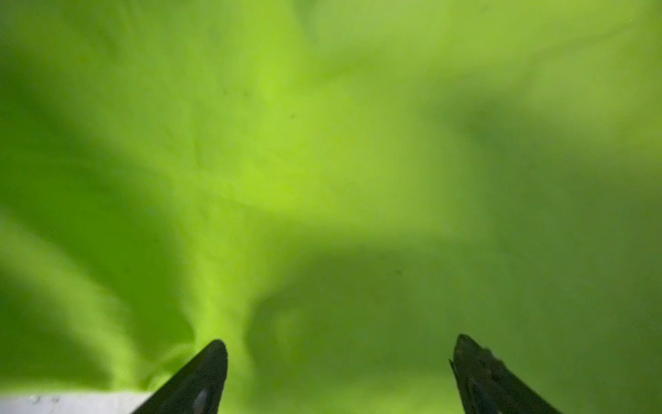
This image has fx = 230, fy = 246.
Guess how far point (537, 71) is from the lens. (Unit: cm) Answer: Around 12.4 cm.
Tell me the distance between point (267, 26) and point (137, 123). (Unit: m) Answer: Around 0.072 m.
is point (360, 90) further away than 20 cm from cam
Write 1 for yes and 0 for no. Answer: 0
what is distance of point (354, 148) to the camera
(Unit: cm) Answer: Around 11.5 cm.
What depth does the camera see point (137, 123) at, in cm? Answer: Around 10.1 cm.
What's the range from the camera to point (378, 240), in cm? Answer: Around 11.4 cm.
